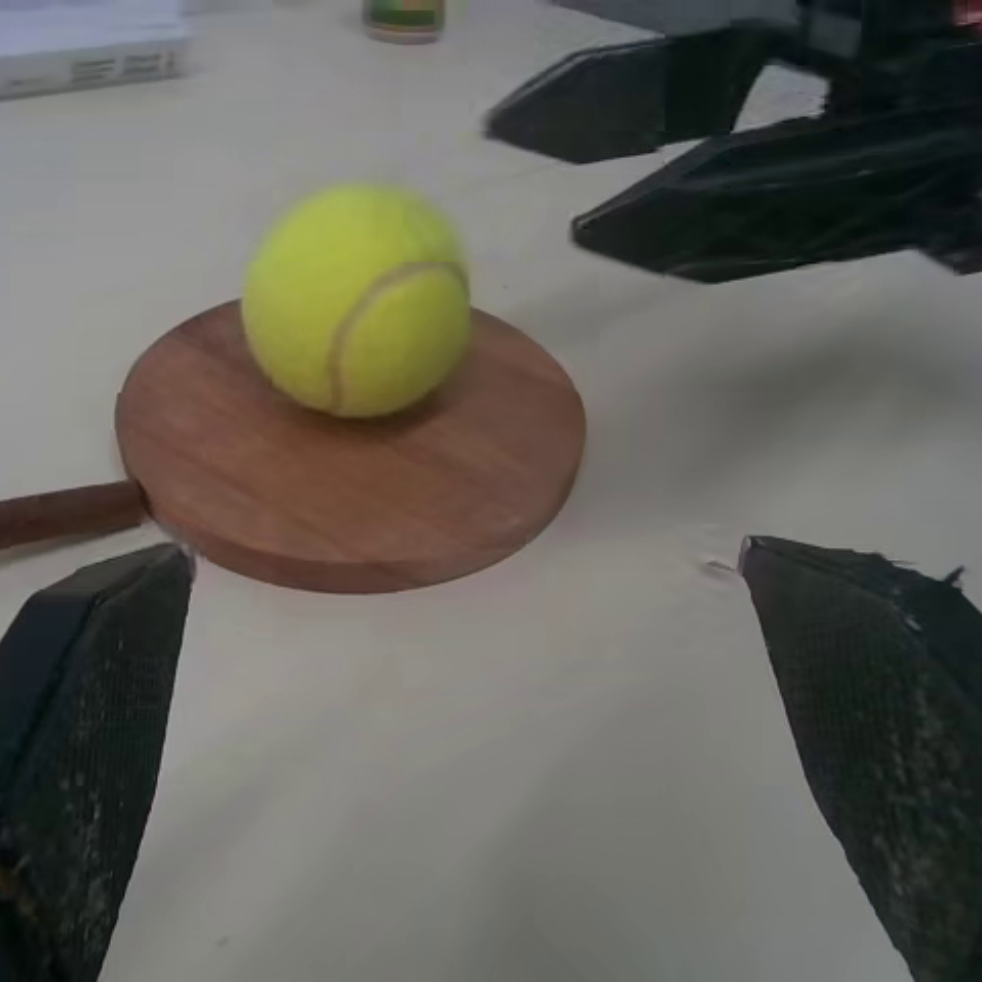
Estimate how far from the lens the tennis ball is. Use cm. Tell me briefly.
Answer: The depth is 20.8 cm.
how wide the tennis ball is? Use cm. Tell me briefly.
Answer: Approximately 6.2 cm.
